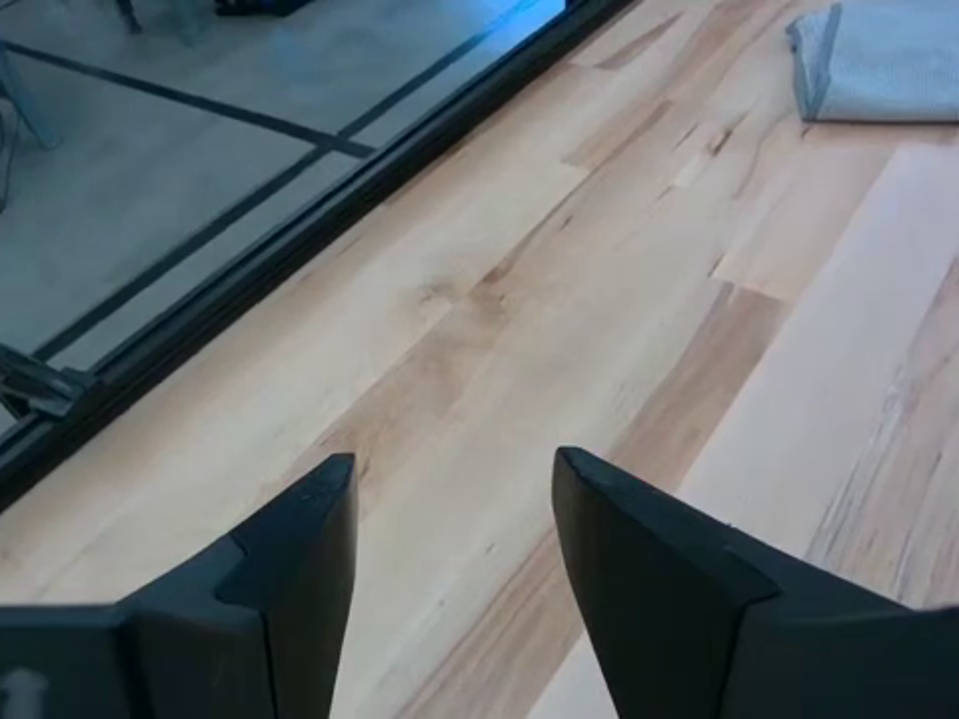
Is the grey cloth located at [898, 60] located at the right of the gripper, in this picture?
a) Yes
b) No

a

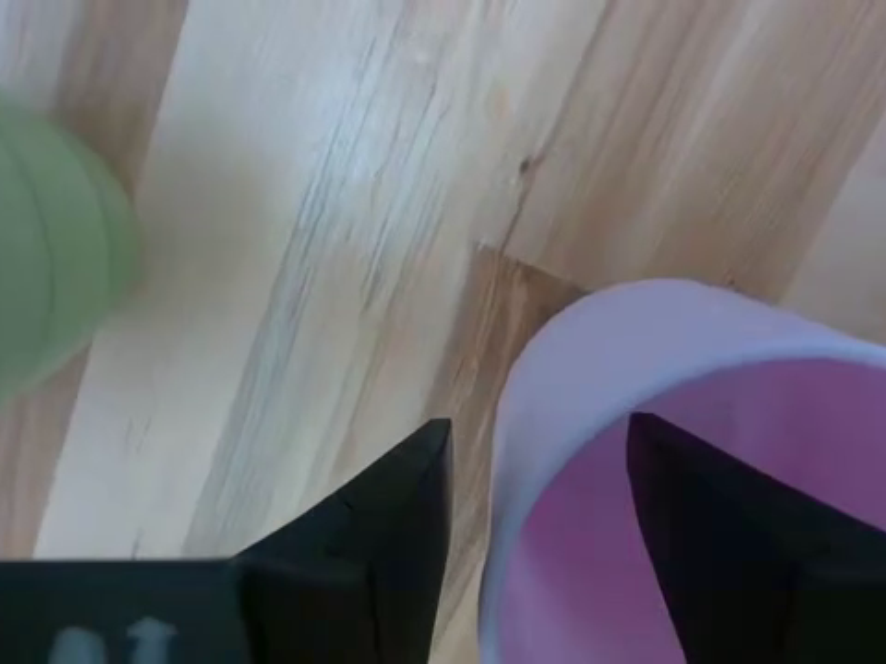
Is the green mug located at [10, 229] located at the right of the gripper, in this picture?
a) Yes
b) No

b

